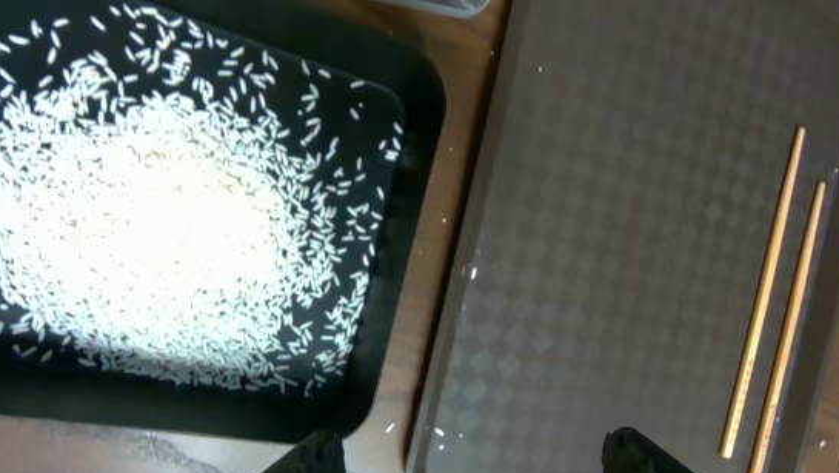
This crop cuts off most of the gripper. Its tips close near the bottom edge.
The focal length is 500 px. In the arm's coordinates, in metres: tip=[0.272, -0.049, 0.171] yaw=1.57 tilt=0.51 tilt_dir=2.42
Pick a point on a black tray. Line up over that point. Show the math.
Black tray: at (63, 392)
Going straight down, the gripper lands at: (348, 316)
Error right in the picture: about -0.121 m
Error up in the picture: about -0.026 m
Picture right, in the arm's axes = (cos(yaw), sin(yaw)) = (cos(1.57), sin(1.57)) = (0.001, 1.000)
Picture up, in the arm's axes = (-sin(yaw), cos(yaw)) = (-1.000, 0.001)
Move = error right * picture right + error up * picture up = -0.121 * (0.001, 1.000) + (-0.026) * (-1.000, 0.001) = (0.026, -0.121) m
Goal = tip + move = (0.272, -0.049) + (0.026, -0.121) = (0.298, -0.170) m
Distance to move = sqrt(0.026^2 + (-0.121)^2) = 0.124 m
Lined up before moving (within 0.02 m)? 0.124 >= 0.02, so no
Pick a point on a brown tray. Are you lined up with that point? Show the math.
Brown tray: at (659, 91)
Going straight down, the gripper lands at: (348, 316)
Error right in the picture: about 0.190 m
Error up in the picture: about 0.134 m
Picture right, in the arm's axes = (cos(yaw), sin(yaw)) = (cos(1.57), sin(1.57)) = (0.001, 1.000)
Picture up, in the arm's axes = (-sin(yaw), cos(yaw)) = (-1.000, 0.001)
Move = error right * picture right + error up * picture up = 0.190 * (0.001, 1.000) + 0.134 * (-1.000, 0.001) = (-0.134, 0.190) m
Goal = tip + move = (0.272, -0.049) + (-0.134, 0.190) = (0.138, 0.141) m
Distance to move = sqrt((-0.134)^2 + 0.190^2) = 0.232 m
Lined up (within 0.02 m)? 0.232 >= 0.02, so no
